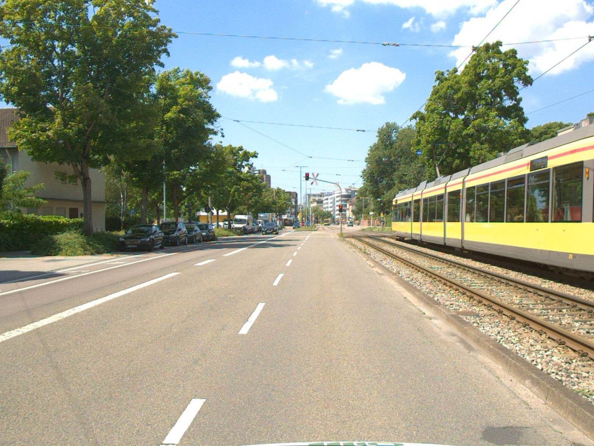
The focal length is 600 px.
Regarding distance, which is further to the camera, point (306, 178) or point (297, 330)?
point (306, 178)

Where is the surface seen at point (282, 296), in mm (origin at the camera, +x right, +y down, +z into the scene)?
(-284, 1416, 12163)

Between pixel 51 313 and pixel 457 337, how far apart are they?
6567 mm

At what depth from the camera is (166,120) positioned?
43059 mm

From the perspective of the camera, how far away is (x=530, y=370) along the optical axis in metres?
5.74

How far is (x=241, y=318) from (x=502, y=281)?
318 inches

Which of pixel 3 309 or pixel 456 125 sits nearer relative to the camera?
pixel 3 309

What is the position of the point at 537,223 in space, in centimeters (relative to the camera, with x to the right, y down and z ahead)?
(623, 1, 1531)

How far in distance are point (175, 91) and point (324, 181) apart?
23.6 m

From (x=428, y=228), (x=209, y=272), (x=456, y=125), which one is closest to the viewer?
(x=209, y=272)

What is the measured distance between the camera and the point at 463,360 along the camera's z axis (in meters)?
6.54

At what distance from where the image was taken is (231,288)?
44.2ft

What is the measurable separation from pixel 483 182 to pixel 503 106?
1476 inches

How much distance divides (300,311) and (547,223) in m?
7.70

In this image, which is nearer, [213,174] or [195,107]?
[195,107]

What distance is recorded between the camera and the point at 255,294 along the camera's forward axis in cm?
1240

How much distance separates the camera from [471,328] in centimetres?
791

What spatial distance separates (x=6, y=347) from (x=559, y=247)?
11668 mm

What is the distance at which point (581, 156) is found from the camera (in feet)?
41.7

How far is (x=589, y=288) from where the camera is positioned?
42.5 feet

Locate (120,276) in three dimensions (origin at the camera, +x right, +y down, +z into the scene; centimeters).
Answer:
(-504, 146, 1743)

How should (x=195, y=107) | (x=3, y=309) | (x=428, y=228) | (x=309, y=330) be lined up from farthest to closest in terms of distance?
(x=195, y=107) > (x=428, y=228) > (x=3, y=309) > (x=309, y=330)

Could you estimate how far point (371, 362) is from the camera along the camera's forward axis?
6414 mm
